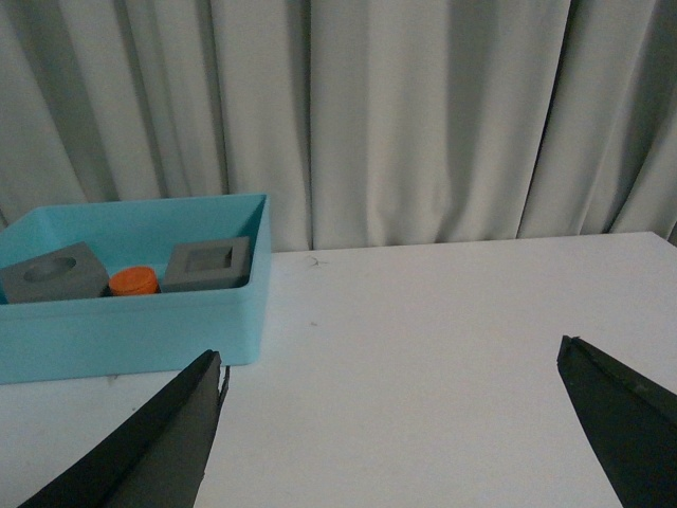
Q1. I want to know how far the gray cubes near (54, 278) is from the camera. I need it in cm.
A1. 44.2 cm.

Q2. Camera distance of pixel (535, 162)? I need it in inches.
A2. 23.5 in.

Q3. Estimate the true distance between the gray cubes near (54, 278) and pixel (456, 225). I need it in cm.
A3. 52.4 cm.

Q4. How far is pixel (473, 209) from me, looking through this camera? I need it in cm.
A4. 62.0 cm.

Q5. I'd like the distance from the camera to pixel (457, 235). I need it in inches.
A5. 25.5 in.

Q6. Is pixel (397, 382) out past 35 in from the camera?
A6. No.

